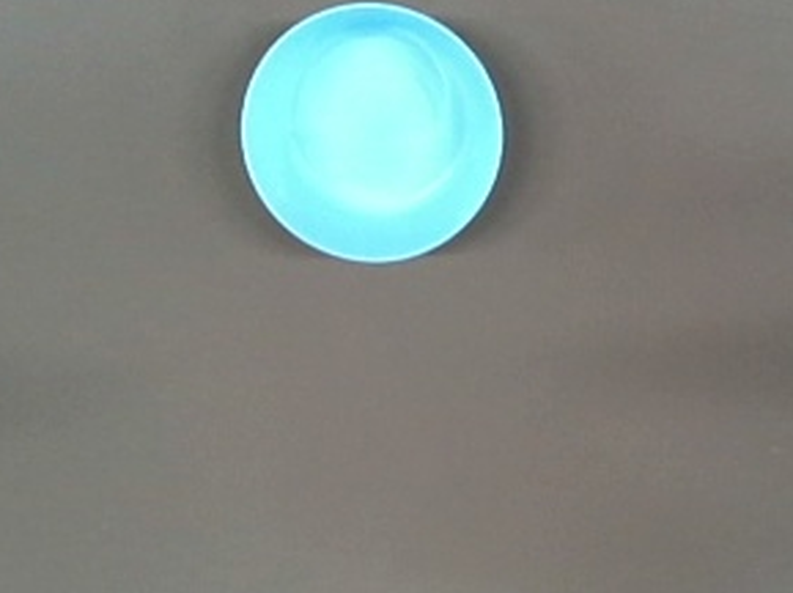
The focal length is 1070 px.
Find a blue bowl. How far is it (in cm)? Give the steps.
Position in the image: (371, 116)
Edge pixels: (242, 133), (500, 133)
Size in pixels = 500 − 242 = 258 px
Actual size ≈ 12.1 cm
Depth = focal length × actual size / size in pixels = 1070 × 12.1 / 258 = 50.2 cm
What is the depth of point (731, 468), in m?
0.599
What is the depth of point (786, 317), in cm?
57.2
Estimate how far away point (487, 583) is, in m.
0.615
